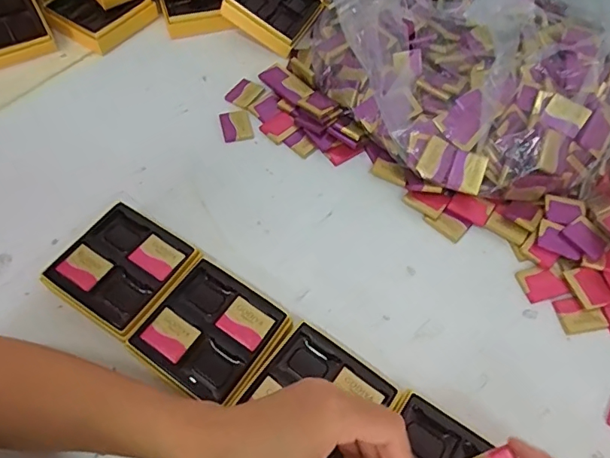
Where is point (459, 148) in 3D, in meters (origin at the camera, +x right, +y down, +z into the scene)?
(0.155, -0.081, 0.479)

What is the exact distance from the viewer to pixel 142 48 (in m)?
0.612

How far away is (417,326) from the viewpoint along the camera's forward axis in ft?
1.406

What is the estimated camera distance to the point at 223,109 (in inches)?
21.68

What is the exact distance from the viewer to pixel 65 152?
1.687 ft

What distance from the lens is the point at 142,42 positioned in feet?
2.026

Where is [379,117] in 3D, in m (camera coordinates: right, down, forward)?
(0.080, -0.120, 0.514)

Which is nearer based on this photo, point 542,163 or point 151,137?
point 542,163

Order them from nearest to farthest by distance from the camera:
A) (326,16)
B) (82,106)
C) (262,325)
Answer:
(262,325)
(82,106)
(326,16)

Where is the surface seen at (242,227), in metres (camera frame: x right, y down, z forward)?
(-0.062, -0.002, 0.475)

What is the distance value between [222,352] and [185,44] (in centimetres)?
42.0

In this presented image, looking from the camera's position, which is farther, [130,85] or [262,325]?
[130,85]

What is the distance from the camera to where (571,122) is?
462 millimetres

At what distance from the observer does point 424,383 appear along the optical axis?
402 mm

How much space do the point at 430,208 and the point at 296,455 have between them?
0.289 m

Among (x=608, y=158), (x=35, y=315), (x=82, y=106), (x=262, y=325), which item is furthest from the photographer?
(x=82, y=106)

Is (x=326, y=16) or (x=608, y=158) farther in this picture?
(x=326, y=16)

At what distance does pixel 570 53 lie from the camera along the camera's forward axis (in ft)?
1.585

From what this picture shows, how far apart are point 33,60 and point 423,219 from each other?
501 mm

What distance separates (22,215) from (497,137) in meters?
0.485

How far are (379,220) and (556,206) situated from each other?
0.176m

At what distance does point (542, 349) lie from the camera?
416 mm

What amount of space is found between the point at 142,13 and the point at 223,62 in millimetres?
137
